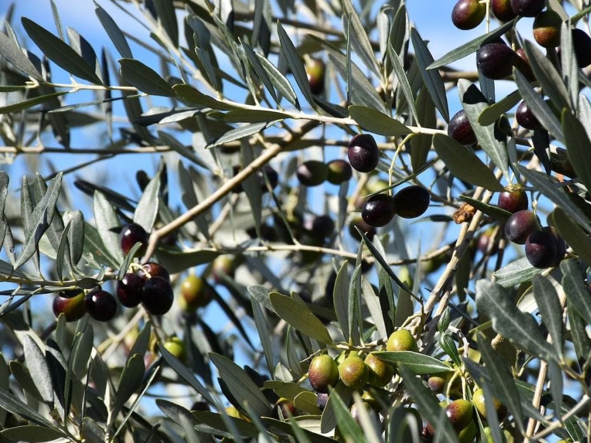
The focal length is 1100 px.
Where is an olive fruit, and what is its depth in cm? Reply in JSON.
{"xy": [542, 248], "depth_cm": 47.1}
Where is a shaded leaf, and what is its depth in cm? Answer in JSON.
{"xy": [430, 74], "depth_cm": 54.5}
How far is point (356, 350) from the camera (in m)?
0.556
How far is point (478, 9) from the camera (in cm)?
53.5
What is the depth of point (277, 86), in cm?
56.3
